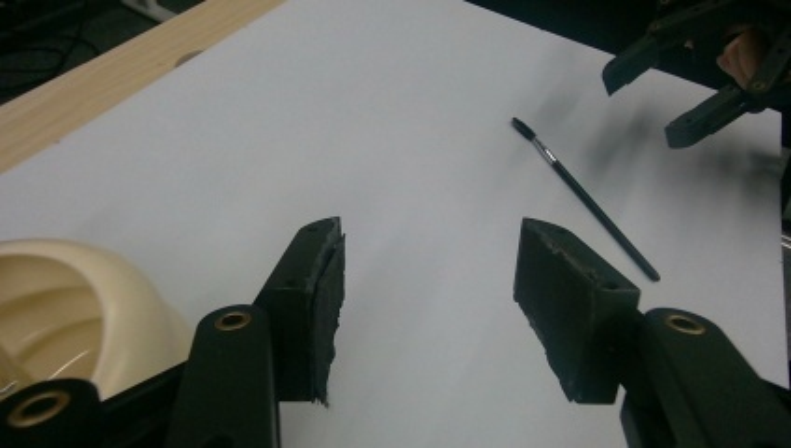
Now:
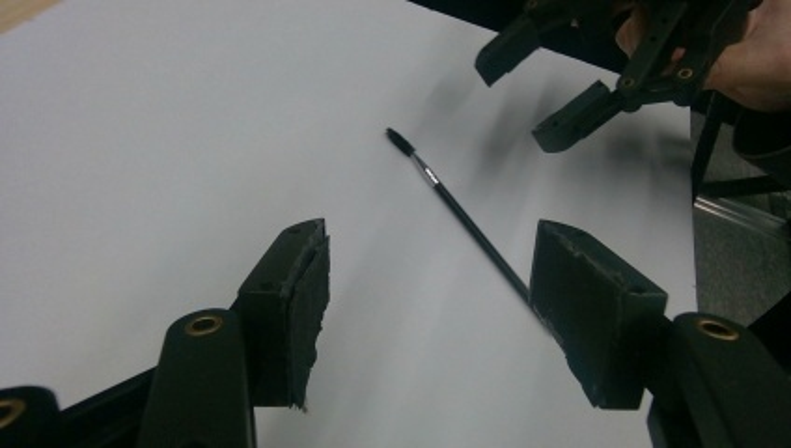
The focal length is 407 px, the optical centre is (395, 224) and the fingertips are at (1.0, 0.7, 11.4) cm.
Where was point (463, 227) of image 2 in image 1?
[583, 203]
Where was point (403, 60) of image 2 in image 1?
[520, 70]
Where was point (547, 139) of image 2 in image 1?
[677, 134]
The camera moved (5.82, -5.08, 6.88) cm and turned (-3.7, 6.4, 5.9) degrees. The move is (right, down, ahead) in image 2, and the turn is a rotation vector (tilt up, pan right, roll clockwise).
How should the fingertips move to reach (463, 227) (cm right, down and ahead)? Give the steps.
Same point in image 1: (583, 203)
Lens distortion: small
With the camera's turn undone = (583, 203) rotated by (3.7, -6.4, -5.9) degrees = (527, 162)
Parallax in y = 162 - 227 = -65 px
Pixels from centre = 162 - 224 = -62 px
Depth = (focal length × move down - pixels from centre × move ahead) / parallax = (407 × (-5.08) - (-62) × 6.88) / (-65) = (-2067.56 - (-426.56)) / (-65) = -1641 / (-65) = 25.2 cm
Right of the camera = (x - centre x) × depth / focal length = (463 - 395) × 25.2 / 407 = 4.2 cm
Down from the camera = (y - centre y) × depth / focal length = (227 - 224) × 25.2 / 407 = 0.2 cm
From the fingertips = (right, down, depth) - fingertips = (4.2, 0.2, 25.2) - (1.0, 0.7, 11.4) = (3.2, -0.5, 13.8) cm
Between the fingers? no
